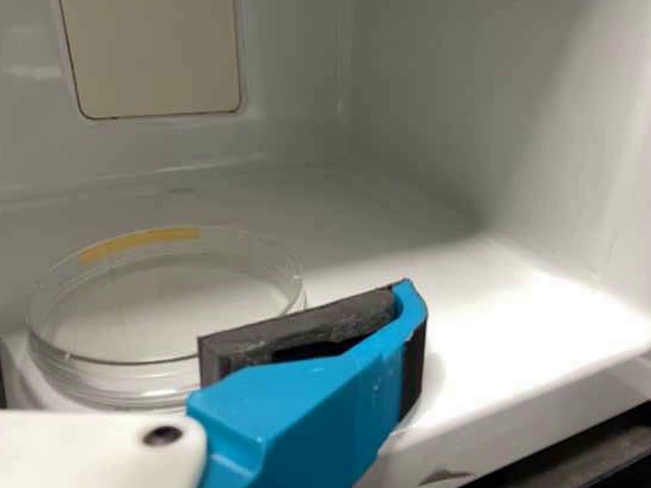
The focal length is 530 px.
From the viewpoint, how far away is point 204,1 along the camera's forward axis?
328 mm

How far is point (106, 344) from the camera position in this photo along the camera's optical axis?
7.52 inches

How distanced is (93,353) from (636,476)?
8.20 inches

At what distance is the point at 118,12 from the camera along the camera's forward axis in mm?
314

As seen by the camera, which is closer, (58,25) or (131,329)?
(131,329)

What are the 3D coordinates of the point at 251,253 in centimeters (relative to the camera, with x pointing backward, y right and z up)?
(-23.5, -3.3, -0.4)

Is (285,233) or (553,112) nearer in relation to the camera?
(553,112)

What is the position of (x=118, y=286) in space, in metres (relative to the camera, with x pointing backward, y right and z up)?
(-0.219, -0.084, -0.017)

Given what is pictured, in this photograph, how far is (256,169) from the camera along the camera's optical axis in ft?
1.192

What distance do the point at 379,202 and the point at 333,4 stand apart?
144 mm

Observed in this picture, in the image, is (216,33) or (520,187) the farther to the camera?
(216,33)

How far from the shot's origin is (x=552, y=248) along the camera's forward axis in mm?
230

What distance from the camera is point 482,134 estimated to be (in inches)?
10.16

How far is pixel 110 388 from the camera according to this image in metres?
0.168

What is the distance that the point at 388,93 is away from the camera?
1.084 ft

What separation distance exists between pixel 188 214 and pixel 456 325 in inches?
6.51

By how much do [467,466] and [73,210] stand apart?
246 millimetres

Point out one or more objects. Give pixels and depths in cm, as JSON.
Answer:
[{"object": "white incubator", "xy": [533, 142], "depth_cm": 22.8}, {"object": "beige panel", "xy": [148, 34], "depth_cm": 32.5}, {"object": "yellowish strip", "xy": [141, 241], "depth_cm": 23.4}]
